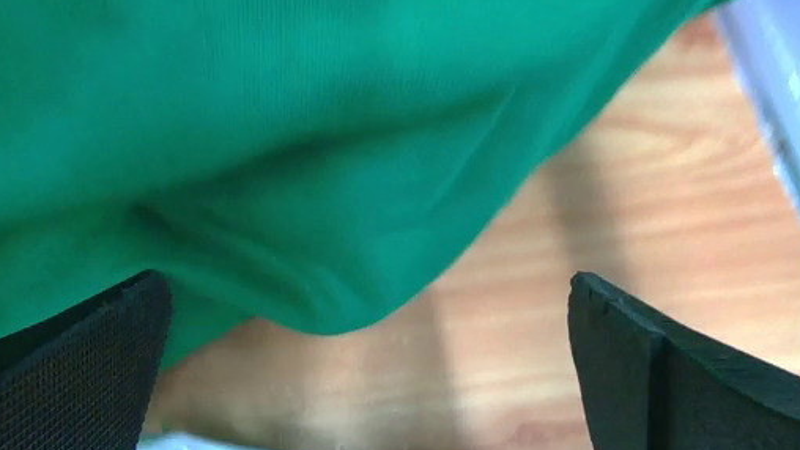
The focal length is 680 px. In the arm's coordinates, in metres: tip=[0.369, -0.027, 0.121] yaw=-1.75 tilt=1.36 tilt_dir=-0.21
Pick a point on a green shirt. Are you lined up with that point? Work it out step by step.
Green shirt: pixel (208, 55)
Spot straight below the gripper: (338, 388)
Error right in the picture: about -0.030 m
Error up in the picture: about 0.012 m
Picture right, in the arm's axes = (cos(yaw), sin(yaw)) = (cos(-1.75), sin(-1.75)) = (-0.178, -0.984)
Picture up, in the arm's axes = (-sin(yaw), cos(yaw)) = (0.984, -0.178)
Move = error right * picture right + error up * picture up = -0.030 * (-0.178, -0.984) + 0.012 * (0.984, -0.178) = (0.017, 0.027) m
Target = tip + move = (0.369, -0.027) + (0.017, 0.027) = (0.386, 0.000) m
Length of the move = sqrt(0.017^2 + 0.027^2) = 0.032 m
Lined up (within 0.02 m)? 0.032 >= 0.02, so no
